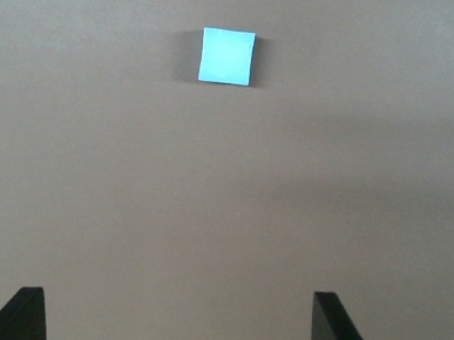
Need the left-right offset of the blue block wrt the fingertips. A rough figure will do. Don't use digits.
=> Right: three centimetres.
How far forward of the tool tip is the blue block, along the tool axis? A rough figure will do. Don't use digits.
=> Thirty-eight centimetres.
In this wrist-cam shot, should you move up or down to point straight at the blue block?
=> Up.
